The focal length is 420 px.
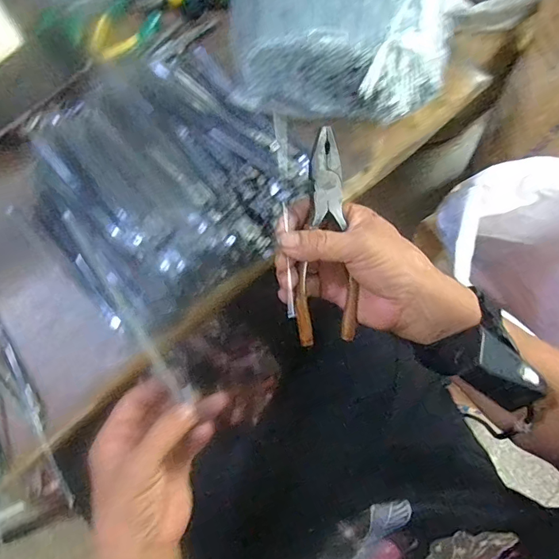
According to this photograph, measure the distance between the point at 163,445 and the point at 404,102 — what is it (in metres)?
0.366

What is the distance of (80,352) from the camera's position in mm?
407

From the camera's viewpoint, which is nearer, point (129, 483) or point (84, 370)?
point (129, 483)

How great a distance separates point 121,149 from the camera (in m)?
0.409

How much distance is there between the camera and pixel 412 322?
1.001 feet

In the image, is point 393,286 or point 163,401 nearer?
point 393,286

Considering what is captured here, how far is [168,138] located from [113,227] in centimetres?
10.1

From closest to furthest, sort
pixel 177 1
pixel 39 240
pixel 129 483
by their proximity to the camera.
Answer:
pixel 129 483
pixel 39 240
pixel 177 1

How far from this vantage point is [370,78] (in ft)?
1.327

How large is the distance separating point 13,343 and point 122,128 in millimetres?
237

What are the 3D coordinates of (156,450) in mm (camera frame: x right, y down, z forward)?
(-85, 119, 287)

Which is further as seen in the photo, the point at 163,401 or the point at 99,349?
the point at 99,349

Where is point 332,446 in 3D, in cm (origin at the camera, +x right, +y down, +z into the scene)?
(5.5, 17.6, 44.1)

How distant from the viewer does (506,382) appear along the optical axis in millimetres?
265

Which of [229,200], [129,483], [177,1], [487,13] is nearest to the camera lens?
[129,483]

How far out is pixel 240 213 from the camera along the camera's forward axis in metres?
0.395

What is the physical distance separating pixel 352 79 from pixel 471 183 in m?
0.217

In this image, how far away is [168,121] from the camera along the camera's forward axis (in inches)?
16.45

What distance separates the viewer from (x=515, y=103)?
764mm

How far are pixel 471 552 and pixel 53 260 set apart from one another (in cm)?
42.7

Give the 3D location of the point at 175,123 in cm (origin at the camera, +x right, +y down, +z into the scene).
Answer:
(-10.2, -15.1, 41.7)

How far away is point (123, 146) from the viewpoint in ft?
1.346

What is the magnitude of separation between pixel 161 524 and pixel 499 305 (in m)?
0.947
